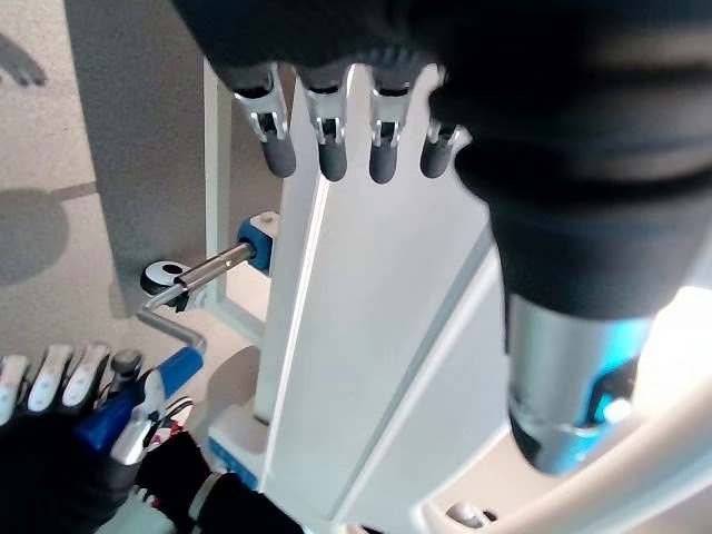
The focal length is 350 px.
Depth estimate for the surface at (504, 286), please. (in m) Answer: It's 0.074 meters away.
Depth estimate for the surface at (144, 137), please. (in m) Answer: It's 0.628 meters away.
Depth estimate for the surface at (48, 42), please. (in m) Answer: It's 0.463 meters away.
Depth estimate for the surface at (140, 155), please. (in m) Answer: It's 0.638 meters away.
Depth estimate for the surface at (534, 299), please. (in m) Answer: It's 0.067 meters away.
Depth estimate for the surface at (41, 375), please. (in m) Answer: It's 0.223 meters away.
